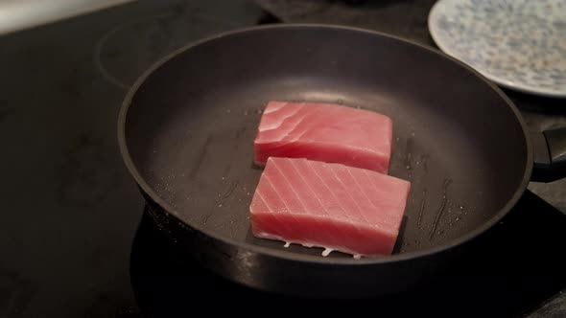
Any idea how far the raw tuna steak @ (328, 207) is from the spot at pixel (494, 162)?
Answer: That's roughly 5.9 inches.
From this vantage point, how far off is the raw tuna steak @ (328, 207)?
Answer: That's 21.8 inches.
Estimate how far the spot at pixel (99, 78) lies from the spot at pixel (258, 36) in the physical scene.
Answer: Somewhere around 7.1 inches.
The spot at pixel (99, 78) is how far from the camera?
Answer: About 30.0 inches from the camera.
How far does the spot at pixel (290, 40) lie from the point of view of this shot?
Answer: Maybe 27.6 inches.
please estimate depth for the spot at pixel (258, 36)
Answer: Estimated at 27.1 inches.
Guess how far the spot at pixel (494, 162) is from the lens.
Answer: It's 24.0 inches away.
